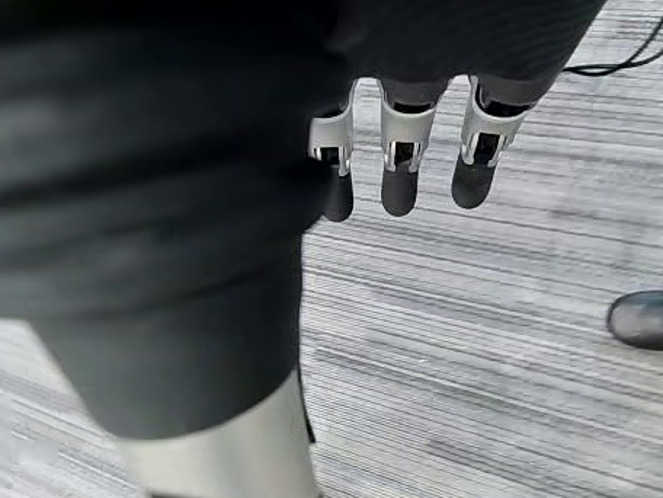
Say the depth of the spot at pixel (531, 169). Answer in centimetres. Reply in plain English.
The depth of the spot at pixel (531, 169) is 51.5 cm.
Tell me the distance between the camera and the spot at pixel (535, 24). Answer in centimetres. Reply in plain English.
From where the picture was taken, the spot at pixel (535, 24) is about 6.8 cm away.
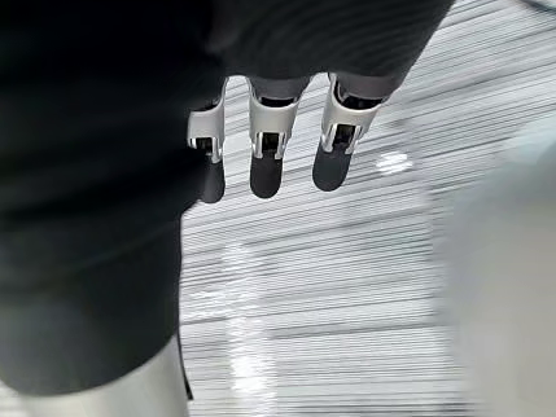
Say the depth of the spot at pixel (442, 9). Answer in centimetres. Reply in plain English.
The depth of the spot at pixel (442, 9) is 8.2 cm.
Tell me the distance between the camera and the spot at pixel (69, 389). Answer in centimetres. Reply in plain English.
From where the picture was taken, the spot at pixel (69, 389) is about 5.4 cm away.
